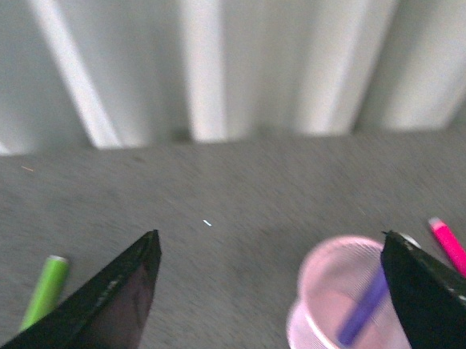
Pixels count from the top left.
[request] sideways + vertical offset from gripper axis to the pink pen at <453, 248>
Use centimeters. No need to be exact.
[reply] The sideways and vertical offset from the gripper's axis to the pink pen at <453, 248> is 25 centimeters right and 19 centimeters down.
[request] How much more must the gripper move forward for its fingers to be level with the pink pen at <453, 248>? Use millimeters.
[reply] Close to 205 millimeters.
